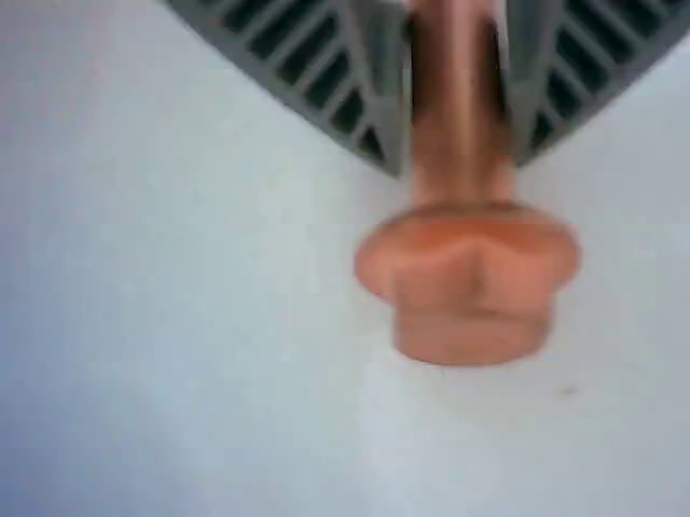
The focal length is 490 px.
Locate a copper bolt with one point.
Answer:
[465,283]

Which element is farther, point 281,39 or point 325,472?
point 325,472

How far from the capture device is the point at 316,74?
3.37 inches

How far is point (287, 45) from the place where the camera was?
0.268ft

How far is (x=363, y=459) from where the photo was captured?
0.156 m

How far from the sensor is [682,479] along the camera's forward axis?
150mm

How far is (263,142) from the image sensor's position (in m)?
0.139

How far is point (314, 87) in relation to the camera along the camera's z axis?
88 millimetres

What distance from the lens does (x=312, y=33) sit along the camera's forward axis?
81 millimetres

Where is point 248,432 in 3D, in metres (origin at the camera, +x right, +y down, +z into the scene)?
(-0.026, 0.056, 0.153)

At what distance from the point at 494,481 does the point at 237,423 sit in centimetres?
8.3

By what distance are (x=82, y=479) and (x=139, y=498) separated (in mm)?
21

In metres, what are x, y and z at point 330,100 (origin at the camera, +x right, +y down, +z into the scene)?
(-0.001, -0.027, 0.089)

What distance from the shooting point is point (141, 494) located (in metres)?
0.163

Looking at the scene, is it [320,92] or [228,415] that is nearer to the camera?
[320,92]

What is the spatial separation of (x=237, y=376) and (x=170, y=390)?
0.023 m

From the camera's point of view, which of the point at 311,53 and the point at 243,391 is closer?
the point at 311,53
